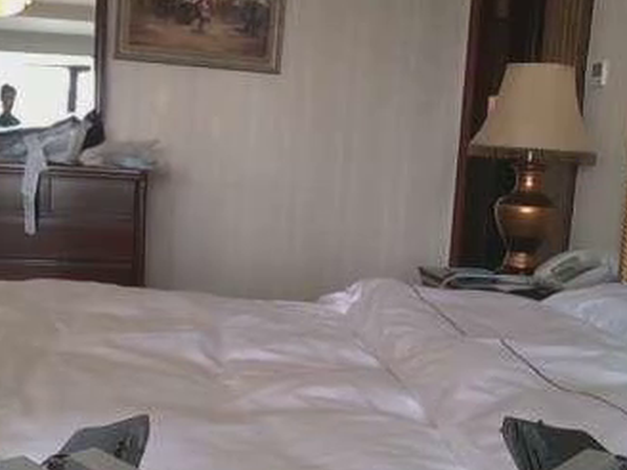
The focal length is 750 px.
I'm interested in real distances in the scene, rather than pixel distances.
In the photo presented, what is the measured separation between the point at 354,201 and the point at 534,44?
1198 mm

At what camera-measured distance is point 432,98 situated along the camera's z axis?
12.897ft

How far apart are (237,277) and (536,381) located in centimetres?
292.2

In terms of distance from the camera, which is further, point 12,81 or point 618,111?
point 12,81

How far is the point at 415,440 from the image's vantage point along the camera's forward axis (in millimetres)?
882

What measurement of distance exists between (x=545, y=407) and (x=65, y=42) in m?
3.230

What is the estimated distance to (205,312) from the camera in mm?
1622

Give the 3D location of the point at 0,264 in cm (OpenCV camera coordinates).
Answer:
(-134.1, 12.7, 316.5)

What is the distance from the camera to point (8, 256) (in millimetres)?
3164

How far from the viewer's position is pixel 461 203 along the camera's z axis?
3927 mm

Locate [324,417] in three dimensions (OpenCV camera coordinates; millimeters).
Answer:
(13, 228, 929)

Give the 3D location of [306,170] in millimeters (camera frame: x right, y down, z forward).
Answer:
(-37, -328, 3859)

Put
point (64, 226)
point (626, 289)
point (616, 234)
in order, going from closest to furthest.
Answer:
point (626, 289) < point (616, 234) < point (64, 226)

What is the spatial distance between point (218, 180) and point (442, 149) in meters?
1.180

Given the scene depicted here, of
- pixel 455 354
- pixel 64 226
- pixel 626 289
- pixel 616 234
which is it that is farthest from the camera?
pixel 64 226

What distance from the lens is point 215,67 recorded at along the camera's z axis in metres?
3.717

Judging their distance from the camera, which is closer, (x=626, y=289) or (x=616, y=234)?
(x=626, y=289)

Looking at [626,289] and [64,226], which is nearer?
[626,289]

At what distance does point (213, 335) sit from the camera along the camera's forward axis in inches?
55.08

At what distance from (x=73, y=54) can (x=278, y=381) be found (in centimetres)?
290.1

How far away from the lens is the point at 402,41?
12.706 feet

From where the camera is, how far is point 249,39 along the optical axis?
12.241 ft

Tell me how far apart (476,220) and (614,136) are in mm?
1372
